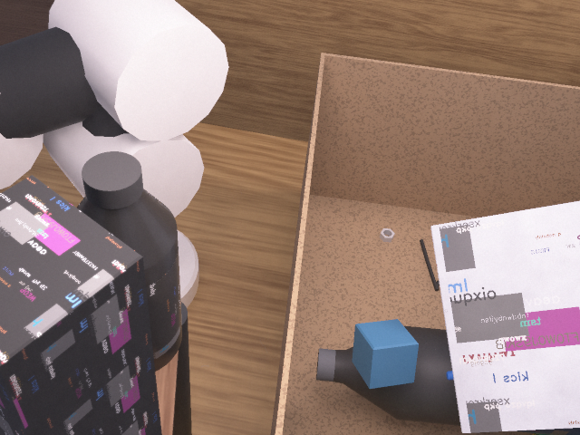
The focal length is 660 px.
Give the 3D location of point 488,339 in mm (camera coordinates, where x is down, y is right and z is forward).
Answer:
(97, 158, 531)

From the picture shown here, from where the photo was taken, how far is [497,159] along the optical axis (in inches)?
32.34

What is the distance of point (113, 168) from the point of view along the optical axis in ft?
1.12

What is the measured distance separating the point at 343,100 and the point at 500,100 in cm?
17.8

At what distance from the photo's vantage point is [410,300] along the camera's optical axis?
78.8 cm

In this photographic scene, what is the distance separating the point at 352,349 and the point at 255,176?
0.35m

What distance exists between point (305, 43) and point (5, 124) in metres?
0.64

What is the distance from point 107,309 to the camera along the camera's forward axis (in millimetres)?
255

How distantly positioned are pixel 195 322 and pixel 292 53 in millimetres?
556

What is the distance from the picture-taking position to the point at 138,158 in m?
0.56

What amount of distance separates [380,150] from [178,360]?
0.43m

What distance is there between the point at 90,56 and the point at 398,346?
341 millimetres

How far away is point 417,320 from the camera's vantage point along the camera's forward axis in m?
0.77

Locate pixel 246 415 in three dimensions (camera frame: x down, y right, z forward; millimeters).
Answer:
(201, -44, 672)

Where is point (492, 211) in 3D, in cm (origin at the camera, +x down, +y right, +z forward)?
(-0.8, 27.0, 88.5)

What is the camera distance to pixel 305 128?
1.23 meters

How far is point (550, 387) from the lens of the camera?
1.670 feet

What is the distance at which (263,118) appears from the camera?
1227mm
